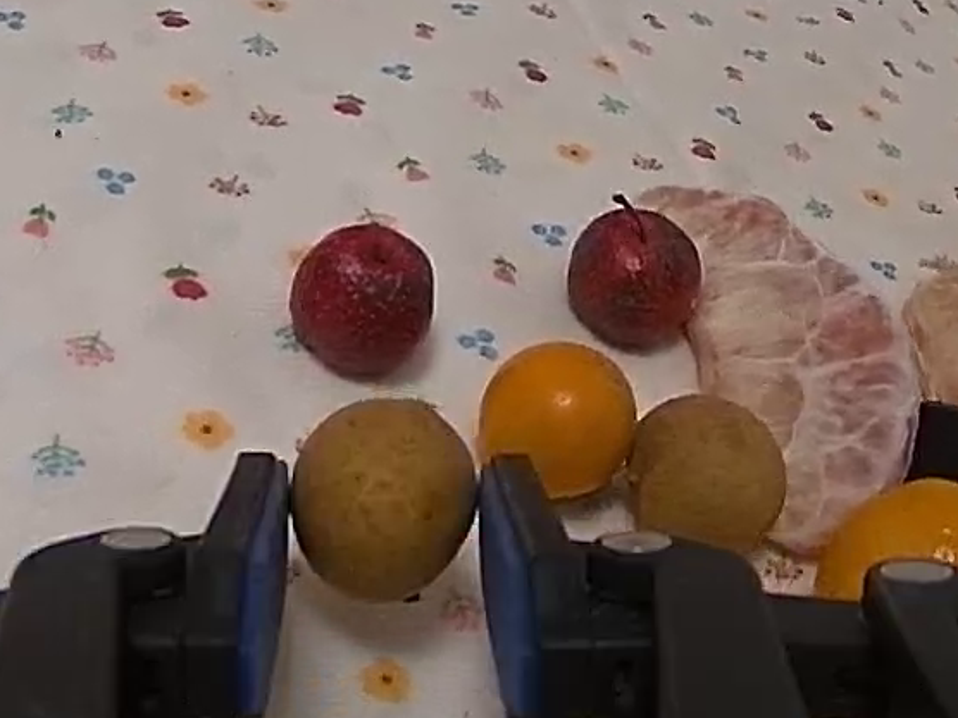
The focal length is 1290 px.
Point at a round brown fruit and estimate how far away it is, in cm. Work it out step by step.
Pixel: (383, 496)
Endpoints: (384, 398), (384, 603)
Apparent size = 603 − 398 = 205 px
Physical size ≈ 2.5 cm
Distance from the camera = focal length × physical size / apparent size = 1290 × 2.5 / 205 = 15.7 cm
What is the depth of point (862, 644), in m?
0.094
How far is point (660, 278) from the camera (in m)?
0.232
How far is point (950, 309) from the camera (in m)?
0.250
